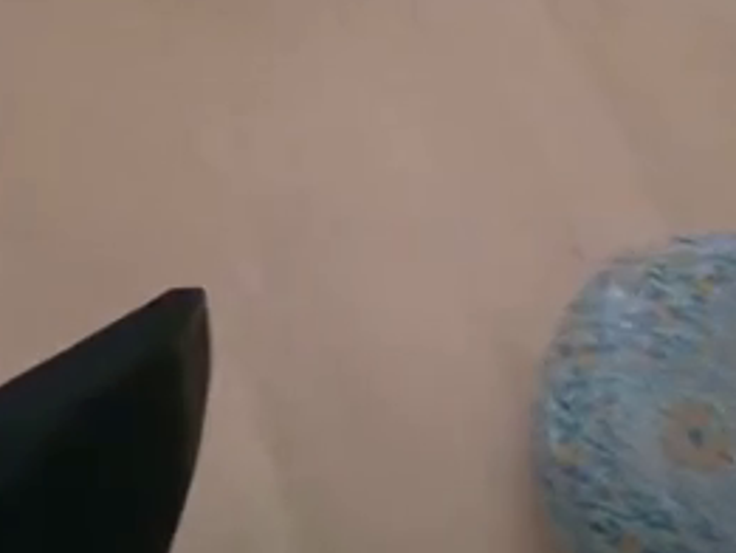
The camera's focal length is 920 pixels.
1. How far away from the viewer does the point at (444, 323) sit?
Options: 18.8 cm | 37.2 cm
18.8 cm
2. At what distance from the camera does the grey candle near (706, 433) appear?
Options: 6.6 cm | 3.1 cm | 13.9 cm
13.9 cm
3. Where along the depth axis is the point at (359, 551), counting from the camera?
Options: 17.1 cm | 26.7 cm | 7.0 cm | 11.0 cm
17.1 cm
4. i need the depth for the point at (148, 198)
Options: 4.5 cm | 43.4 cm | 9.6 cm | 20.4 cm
20.4 cm
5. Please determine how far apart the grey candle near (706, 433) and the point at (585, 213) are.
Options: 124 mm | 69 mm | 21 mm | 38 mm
69 mm
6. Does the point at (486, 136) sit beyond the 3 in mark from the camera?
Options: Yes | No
Yes
